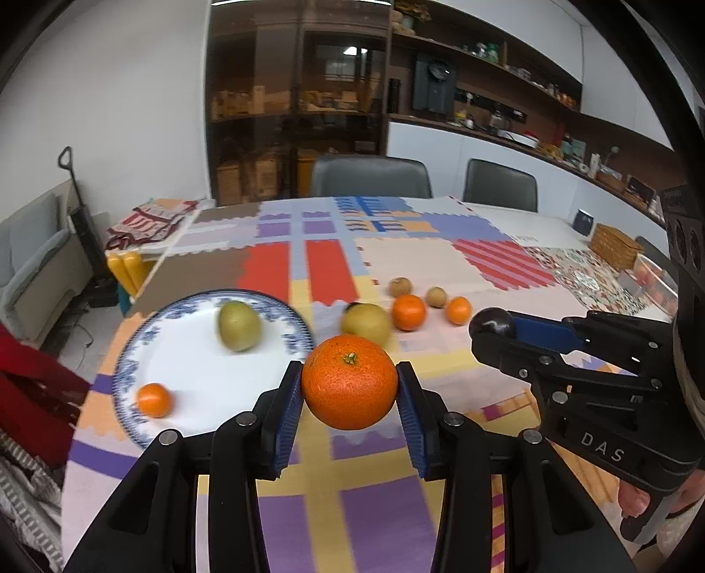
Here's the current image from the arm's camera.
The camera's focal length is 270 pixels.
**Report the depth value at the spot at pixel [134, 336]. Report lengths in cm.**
23.4 cm

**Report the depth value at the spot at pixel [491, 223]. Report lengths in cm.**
60.9 cm

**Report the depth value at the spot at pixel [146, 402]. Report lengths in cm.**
16.4 cm

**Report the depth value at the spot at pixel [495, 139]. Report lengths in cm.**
108.2 cm

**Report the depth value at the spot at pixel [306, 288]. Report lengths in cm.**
34.5 cm

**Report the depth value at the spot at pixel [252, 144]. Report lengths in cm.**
112.6 cm

